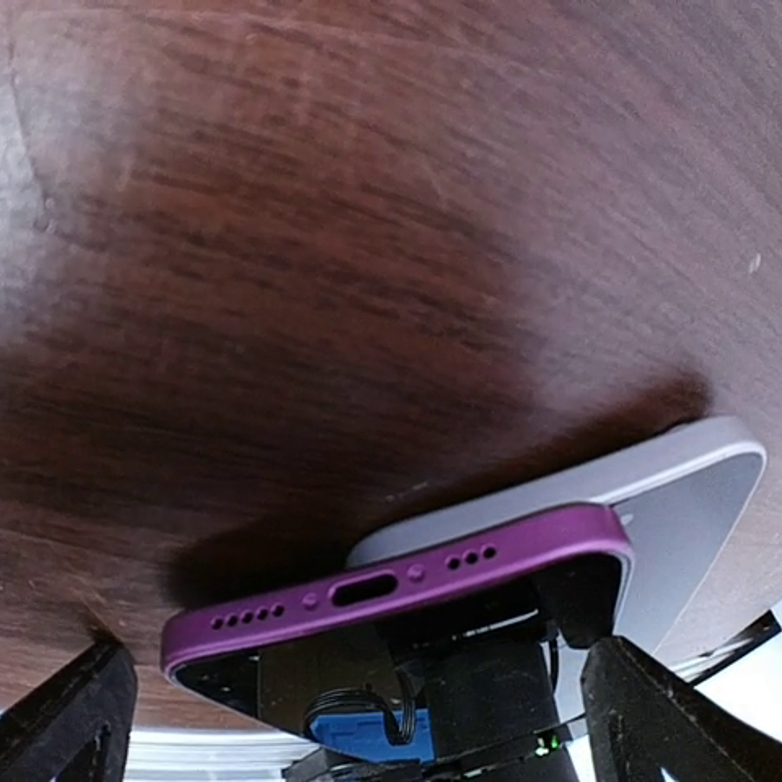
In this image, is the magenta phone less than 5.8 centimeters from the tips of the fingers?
Yes
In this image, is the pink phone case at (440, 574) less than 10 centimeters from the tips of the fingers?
Yes
